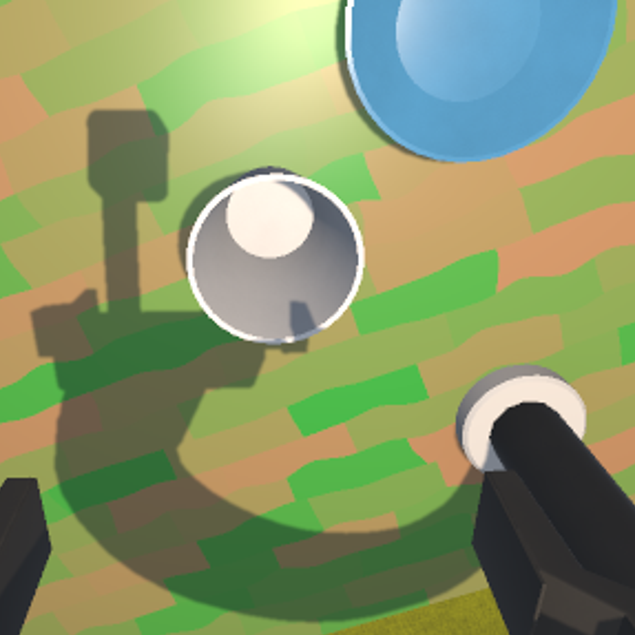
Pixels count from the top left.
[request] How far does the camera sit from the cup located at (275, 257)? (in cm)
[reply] 41.4 centimeters
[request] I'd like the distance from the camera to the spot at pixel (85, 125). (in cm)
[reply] 37.4 centimeters
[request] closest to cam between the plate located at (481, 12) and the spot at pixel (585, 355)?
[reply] the plate located at (481, 12)
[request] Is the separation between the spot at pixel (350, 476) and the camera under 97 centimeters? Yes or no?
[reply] yes
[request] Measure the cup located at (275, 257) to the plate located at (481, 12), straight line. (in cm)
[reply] 18.7 centimeters
